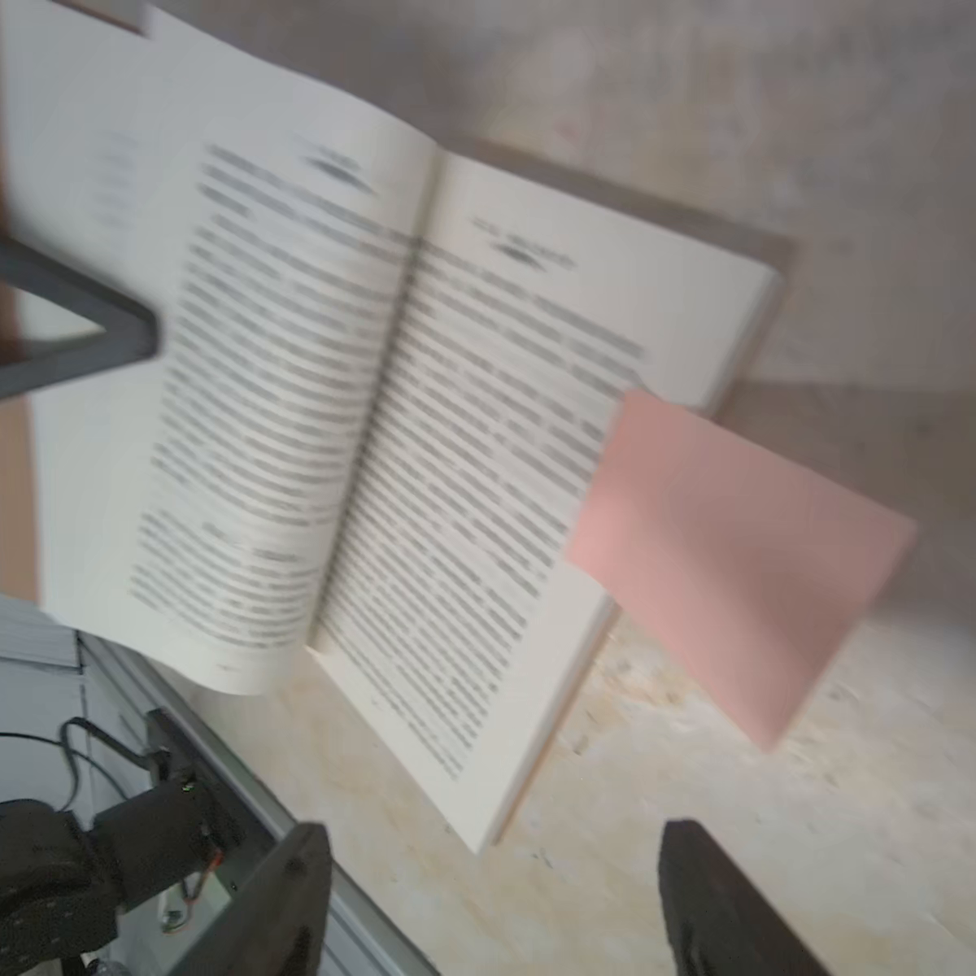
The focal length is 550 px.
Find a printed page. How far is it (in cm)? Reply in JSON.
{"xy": [563, 307], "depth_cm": 16.2}
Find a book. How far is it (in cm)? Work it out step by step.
Location: (314, 490)
Edge pixels: (131, 647), (402, 121)
Span in pixels = √((402 - 131)² + (647 - 121)²) = 592 px
Actual span ≈ 22.1 cm
Distance from the camera = focal length · actual span / span in pixels = 550 · 22.1 / 592 = 20.5 cm
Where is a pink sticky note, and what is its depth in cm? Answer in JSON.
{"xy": [742, 554], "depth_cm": 12.2}
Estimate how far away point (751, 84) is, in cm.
13.2
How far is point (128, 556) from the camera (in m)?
0.224
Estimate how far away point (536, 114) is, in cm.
16.8
